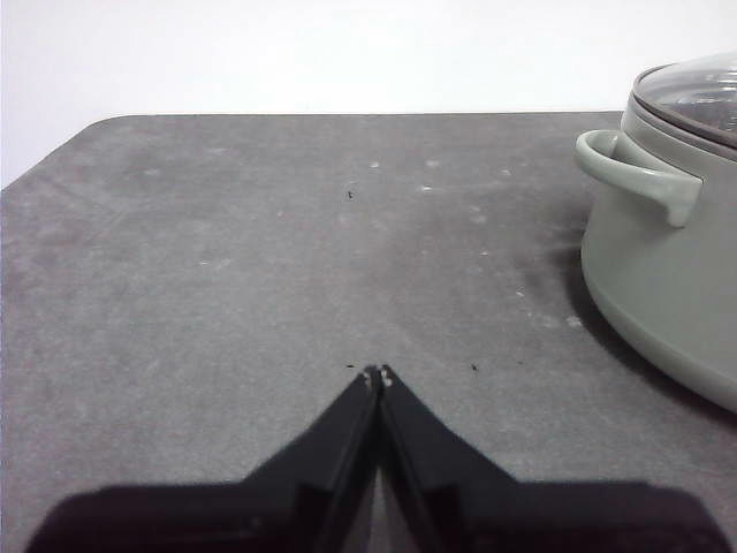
pixel <471, 134> camera range = 674 millimetres
pixel <131, 144> z-depth = 645 millimetres
additional distance pixel <590, 45> beyond pixel <141, 472> = 489 millimetres
camera range gap pixel <495, 296> over pixel <683, 274> = 121 millimetres
est. distance pixel <683, 274> to pixel <495, 296> = 138 millimetres
direct distance pixel <131, 144>–pixel <719, 300> = 634 millimetres
pixel <719, 300> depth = 244 millimetres
